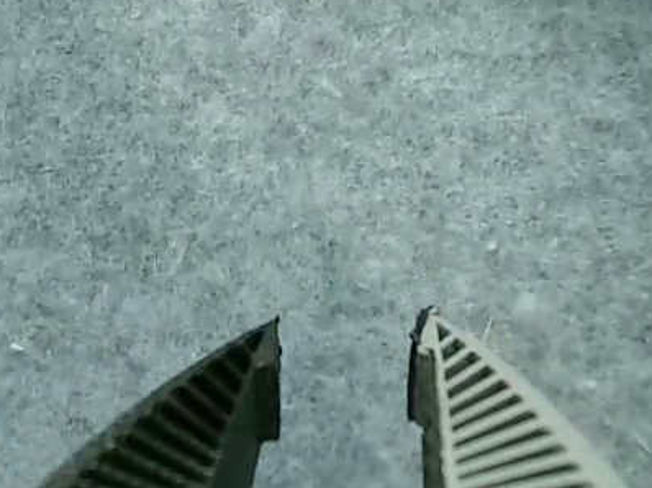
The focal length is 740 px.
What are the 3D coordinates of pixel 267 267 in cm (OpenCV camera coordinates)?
(-1.2, 0.5, 15.5)

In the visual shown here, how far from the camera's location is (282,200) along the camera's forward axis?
158 mm

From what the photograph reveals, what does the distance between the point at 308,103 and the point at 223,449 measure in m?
0.087

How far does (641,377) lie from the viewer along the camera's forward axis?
137 mm

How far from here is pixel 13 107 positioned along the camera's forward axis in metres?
0.177

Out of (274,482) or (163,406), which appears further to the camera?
(274,482)

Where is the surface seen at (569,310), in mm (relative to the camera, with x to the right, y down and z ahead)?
(46, 13, 142)

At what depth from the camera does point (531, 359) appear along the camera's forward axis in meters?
0.141

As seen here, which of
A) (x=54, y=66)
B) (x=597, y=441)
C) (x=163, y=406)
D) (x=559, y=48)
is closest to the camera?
(x=163, y=406)

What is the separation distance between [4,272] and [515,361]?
0.112 m

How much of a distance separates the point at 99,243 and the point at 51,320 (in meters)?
0.019

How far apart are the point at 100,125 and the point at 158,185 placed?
0.072ft

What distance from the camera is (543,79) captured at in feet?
0.509

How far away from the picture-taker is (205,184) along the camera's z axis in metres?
0.163

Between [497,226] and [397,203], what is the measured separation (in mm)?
21

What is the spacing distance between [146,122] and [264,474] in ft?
0.271

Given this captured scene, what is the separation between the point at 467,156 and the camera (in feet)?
0.505

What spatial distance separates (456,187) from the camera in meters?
0.152

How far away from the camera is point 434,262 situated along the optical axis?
14.9 cm

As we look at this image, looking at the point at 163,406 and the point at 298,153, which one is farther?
the point at 298,153

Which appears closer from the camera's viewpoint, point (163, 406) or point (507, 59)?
point (163, 406)

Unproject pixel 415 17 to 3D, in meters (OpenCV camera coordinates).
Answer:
(0.020, -0.051, 0.164)

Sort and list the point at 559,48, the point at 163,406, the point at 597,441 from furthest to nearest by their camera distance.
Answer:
the point at 559,48 → the point at 597,441 → the point at 163,406
